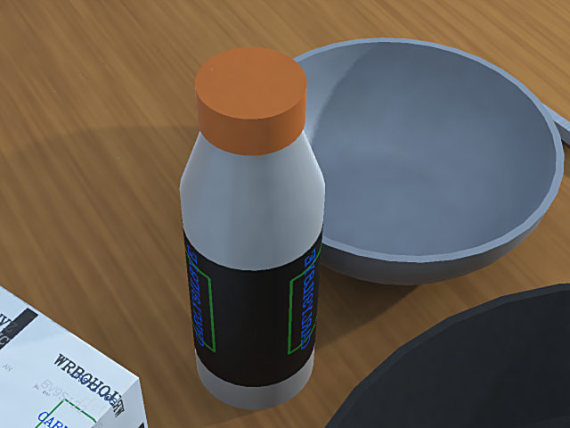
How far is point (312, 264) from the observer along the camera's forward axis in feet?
0.953

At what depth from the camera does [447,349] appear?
306mm

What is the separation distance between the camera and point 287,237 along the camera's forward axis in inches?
10.62

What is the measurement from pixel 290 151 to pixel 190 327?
0.122 metres

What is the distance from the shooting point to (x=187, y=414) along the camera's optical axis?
13.10 inches

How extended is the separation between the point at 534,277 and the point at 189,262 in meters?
0.155

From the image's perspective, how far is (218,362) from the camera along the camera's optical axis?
0.318 metres

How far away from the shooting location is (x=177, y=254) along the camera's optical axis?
0.382 m

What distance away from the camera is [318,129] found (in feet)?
1.355

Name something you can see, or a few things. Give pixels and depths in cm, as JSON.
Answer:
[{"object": "bowl", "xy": [425, 159], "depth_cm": 41.5}]

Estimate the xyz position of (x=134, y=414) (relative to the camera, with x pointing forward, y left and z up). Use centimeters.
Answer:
(26.6, 4.2, -5.7)

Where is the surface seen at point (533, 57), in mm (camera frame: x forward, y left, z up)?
(473, -125, 78)

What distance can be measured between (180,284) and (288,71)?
14.1 centimetres

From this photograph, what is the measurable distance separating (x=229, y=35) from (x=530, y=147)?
0.568 feet

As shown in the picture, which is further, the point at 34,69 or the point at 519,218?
the point at 34,69

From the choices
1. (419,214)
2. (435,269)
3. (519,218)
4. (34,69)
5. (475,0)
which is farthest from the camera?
(475,0)

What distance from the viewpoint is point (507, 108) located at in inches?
15.64

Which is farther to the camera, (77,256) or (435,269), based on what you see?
(77,256)
